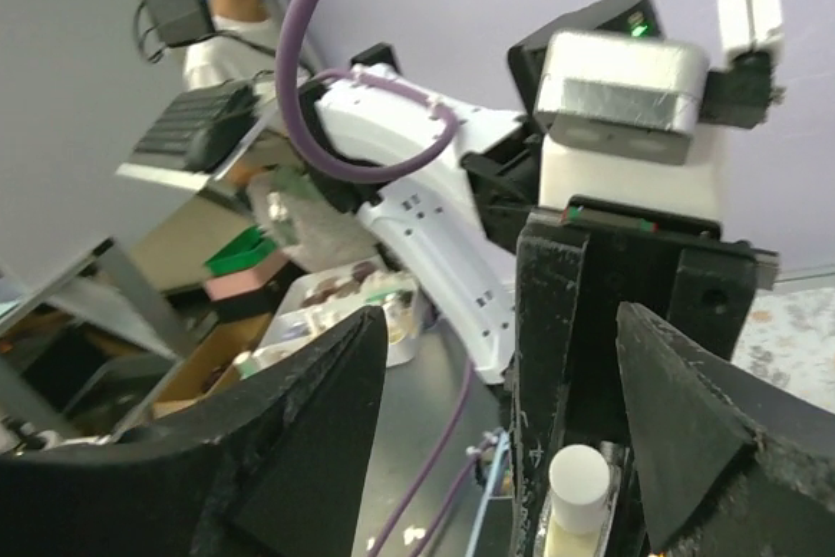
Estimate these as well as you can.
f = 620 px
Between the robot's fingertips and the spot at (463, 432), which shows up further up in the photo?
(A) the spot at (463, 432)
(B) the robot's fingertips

B

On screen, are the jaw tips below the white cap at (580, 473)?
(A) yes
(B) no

B

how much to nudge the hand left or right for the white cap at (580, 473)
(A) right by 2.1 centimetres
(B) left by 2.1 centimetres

A

